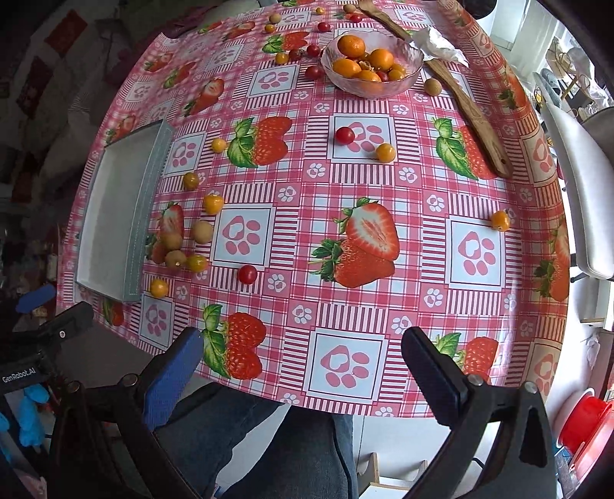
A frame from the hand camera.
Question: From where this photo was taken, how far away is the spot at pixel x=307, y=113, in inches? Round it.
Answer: Roughly 10 inches from the viewpoint.

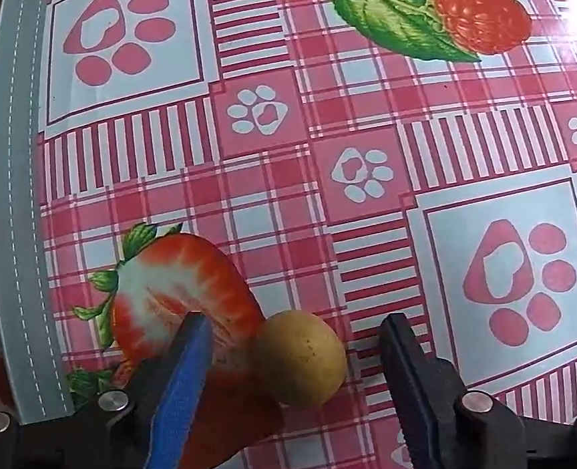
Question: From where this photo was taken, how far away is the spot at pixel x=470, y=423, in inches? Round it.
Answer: Roughly 3 inches from the viewpoint.

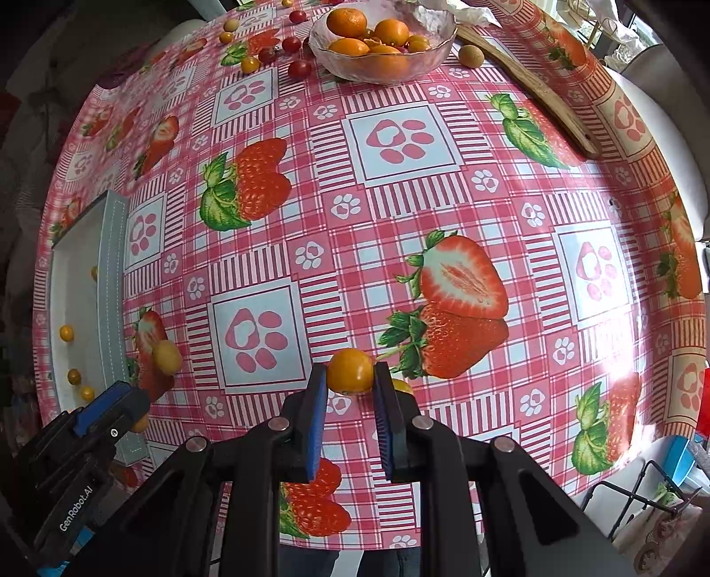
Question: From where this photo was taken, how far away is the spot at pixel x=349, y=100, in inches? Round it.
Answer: Roughly 7 inches from the viewpoint.

